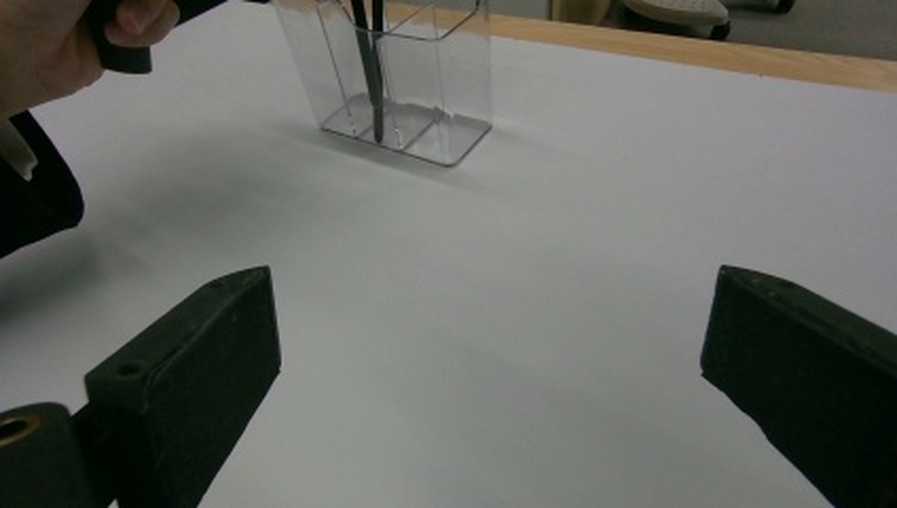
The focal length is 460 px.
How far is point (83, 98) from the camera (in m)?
0.440
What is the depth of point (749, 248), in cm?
23.7
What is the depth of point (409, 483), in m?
0.178
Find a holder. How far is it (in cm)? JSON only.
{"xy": [394, 68], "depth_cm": 27.1}
